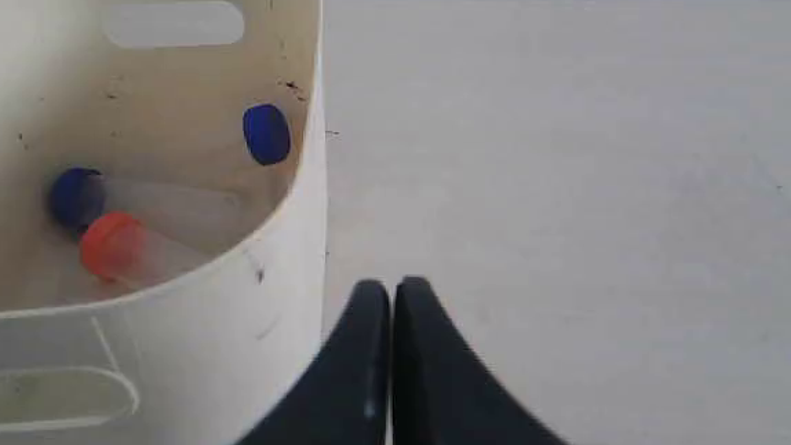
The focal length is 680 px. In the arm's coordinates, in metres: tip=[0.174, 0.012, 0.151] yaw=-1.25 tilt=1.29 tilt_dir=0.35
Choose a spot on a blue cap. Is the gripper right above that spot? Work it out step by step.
Blue cap: pixel (75, 197)
Going straight down, the gripper lands: below the image
Offset right in the image ≈ -0.190 m
Offset up in the image ≈ 0.219 m
Image right, in the arm's axes = (cos(yaw), sin(yaw)) = (cos(-1.25), sin(-1.25)) = (0.315, -0.949)
Image up, in the arm's axes = (-sin(yaw), cos(yaw)) = (0.949, 0.315)
Move = offset right × image right + offset up × image up = -0.190 × (0.315, -0.949) + 0.219 × (0.949, 0.315) = (0.148, 0.249) m
Target = tip + move = (0.174, 0.012) + (0.148, 0.249) = (0.322, 0.261) m
Distance to move = √(0.148² + 0.249²) = 0.290 m
Lined up (within 0.02 m)? 0.290 ≥ 0.02, so no
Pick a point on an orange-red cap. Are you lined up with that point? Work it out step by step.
Orange-red cap: pixel (112, 244)
Going straight down, the gripper lands: below the image
Offset right in the image ≈ -0.156 m
Offset up in the image ≈ 0.181 m
Image right, in the arm's axes = (cos(yaw), sin(yaw)) = (cos(-1.25), sin(-1.25)) = (0.315, -0.949)
Image up, in the arm's axes = (-sin(yaw), cos(yaw)) = (0.949, 0.315)
Move = offset right × image right + offset up × image up = -0.156 × (0.315, -0.949) + 0.181 × (0.949, 0.315) = (0.123, 0.205) m
Target = tip + move = (0.174, 0.012) + (0.123, 0.205) = (0.297, 0.217) m
Distance to move = √(0.123² + 0.205²) = 0.239 m
Lined up (within 0.02 m)? 0.239 ≥ 0.02, so no
